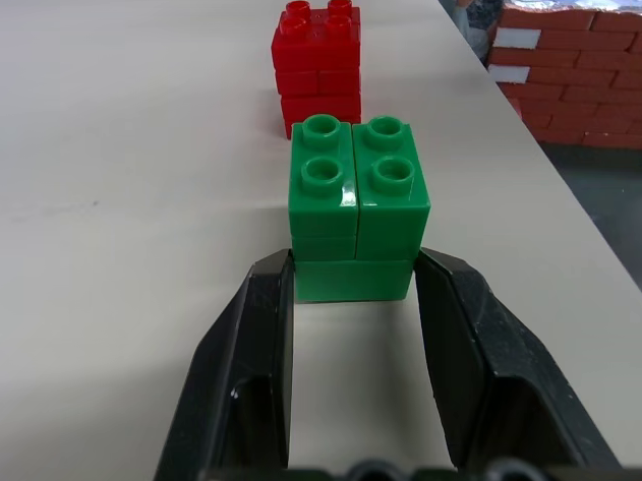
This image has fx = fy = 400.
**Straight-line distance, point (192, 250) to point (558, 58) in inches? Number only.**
44.3

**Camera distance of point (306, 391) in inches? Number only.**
3.6

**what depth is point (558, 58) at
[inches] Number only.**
37.7

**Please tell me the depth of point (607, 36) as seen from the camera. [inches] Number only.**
35.6

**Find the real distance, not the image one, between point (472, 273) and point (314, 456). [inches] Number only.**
2.0

